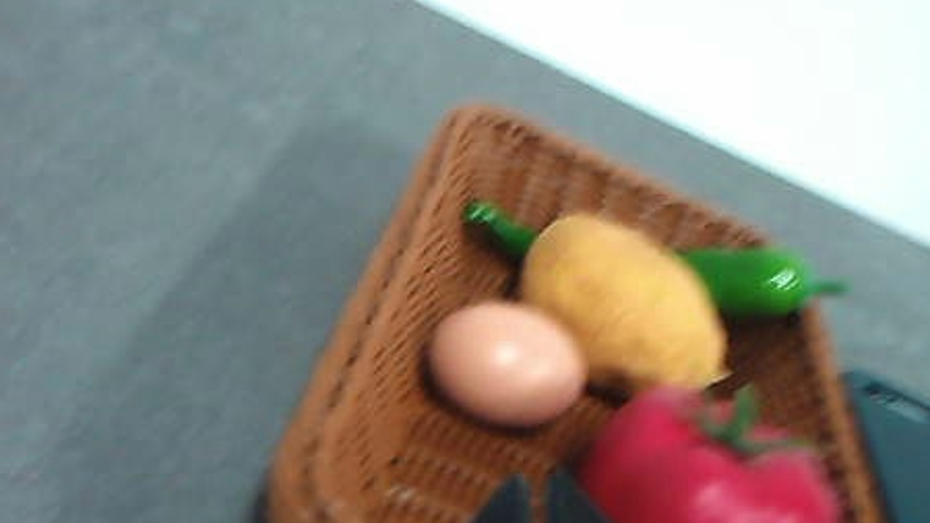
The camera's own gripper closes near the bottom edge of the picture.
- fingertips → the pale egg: 205 mm
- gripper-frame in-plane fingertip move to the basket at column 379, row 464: 52 mm left, 91 mm down
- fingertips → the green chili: 315 mm
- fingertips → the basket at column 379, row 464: 187 mm
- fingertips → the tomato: 159 mm
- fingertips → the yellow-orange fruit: 245 mm
